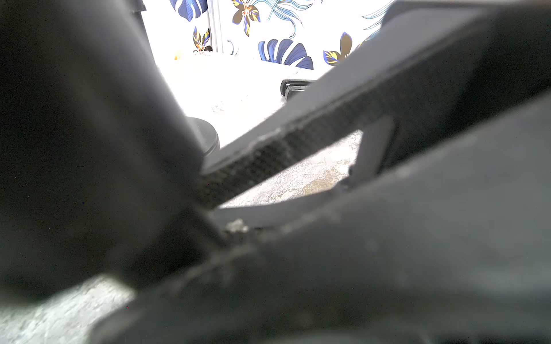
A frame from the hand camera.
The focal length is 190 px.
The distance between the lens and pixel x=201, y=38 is 65.3cm.
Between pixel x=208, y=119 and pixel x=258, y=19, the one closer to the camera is pixel x=208, y=119.
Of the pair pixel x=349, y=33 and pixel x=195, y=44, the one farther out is pixel x=195, y=44.
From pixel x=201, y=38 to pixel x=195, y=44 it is 3.2cm.
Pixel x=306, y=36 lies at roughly 57.0cm from the camera.
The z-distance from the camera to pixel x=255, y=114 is 32.4cm.
